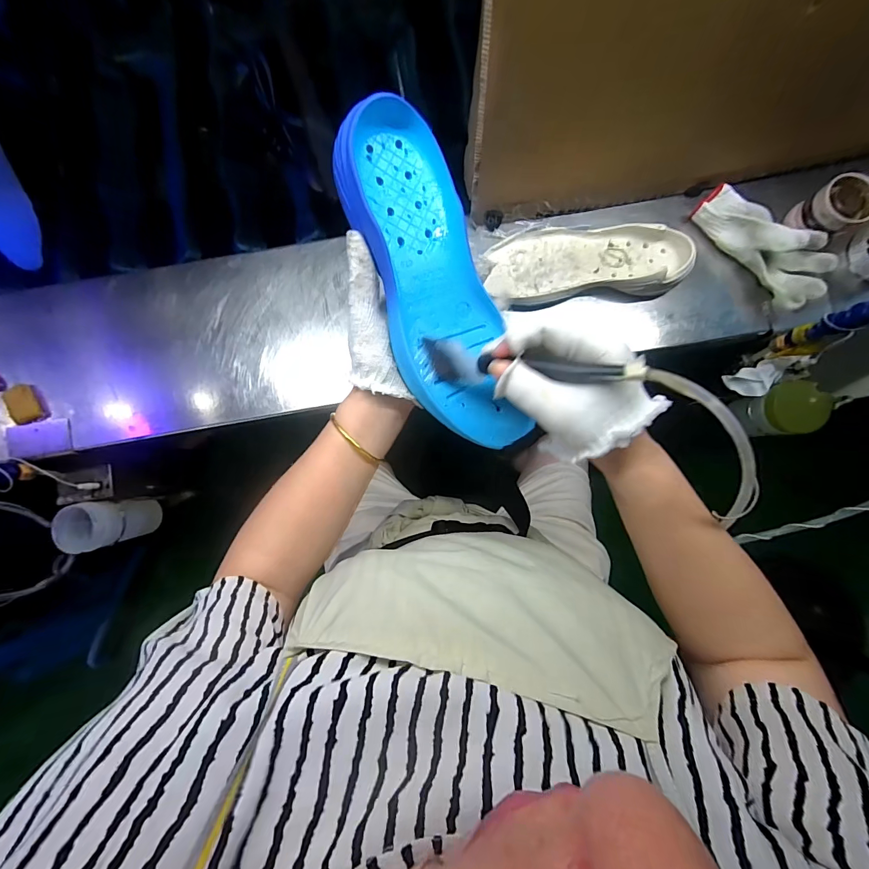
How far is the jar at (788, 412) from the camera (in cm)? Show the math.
Opposite edges: (728, 406), (834, 399)
Actual span: about 16.1 cm
Span in pixels = sqrt((834 - 728)^2 + (406 - 399)^2) = 106 px
Focal length: about 390 px
Depth = focal length * actual span / span in pixels = 390 * 16.1 / 106 = 59.2 cm
